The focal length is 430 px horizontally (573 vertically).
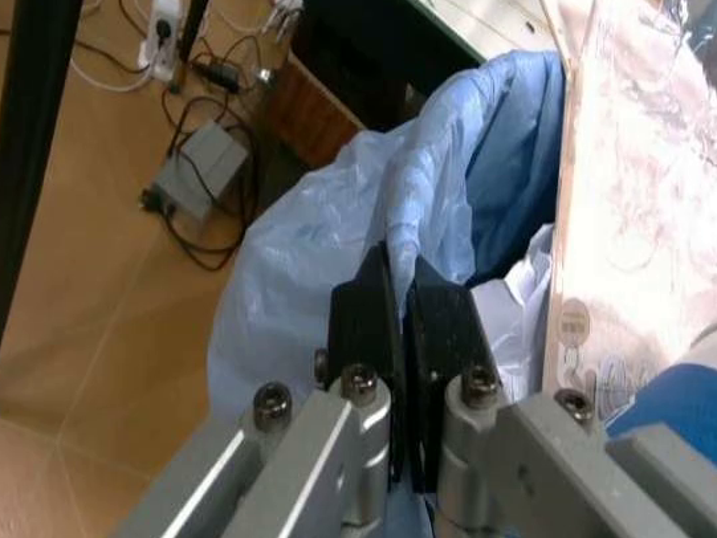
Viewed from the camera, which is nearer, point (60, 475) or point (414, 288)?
point (414, 288)

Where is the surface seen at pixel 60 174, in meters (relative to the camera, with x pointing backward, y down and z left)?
(-0.929, -0.155, 0.649)

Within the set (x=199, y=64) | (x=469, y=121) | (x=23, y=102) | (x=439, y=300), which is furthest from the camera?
(x=199, y=64)

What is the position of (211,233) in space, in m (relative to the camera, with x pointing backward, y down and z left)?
(-1.052, -0.065, 0.360)

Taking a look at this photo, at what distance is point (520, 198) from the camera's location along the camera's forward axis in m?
0.193

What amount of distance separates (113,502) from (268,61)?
1108 millimetres

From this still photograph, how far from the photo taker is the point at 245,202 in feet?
3.763

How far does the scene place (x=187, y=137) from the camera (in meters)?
1.142

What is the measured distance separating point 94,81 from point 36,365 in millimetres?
585

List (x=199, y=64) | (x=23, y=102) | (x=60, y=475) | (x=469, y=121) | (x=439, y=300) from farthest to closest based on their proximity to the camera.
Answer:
(x=199, y=64)
(x=60, y=475)
(x=23, y=102)
(x=469, y=121)
(x=439, y=300)

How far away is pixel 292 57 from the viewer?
100.1 centimetres

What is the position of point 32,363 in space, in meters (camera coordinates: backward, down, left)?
(-0.755, 0.126, 0.579)

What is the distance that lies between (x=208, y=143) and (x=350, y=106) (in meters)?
0.372

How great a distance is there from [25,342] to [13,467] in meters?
0.168

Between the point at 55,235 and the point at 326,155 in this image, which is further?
the point at 326,155

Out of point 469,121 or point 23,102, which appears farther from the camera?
point 23,102

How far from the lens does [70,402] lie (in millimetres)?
759

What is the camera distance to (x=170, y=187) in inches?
39.15

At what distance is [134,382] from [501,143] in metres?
0.837

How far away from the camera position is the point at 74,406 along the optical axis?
2.499 ft

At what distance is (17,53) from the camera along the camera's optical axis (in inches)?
15.14

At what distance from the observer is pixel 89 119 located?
3.348 feet

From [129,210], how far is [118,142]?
15.4 centimetres
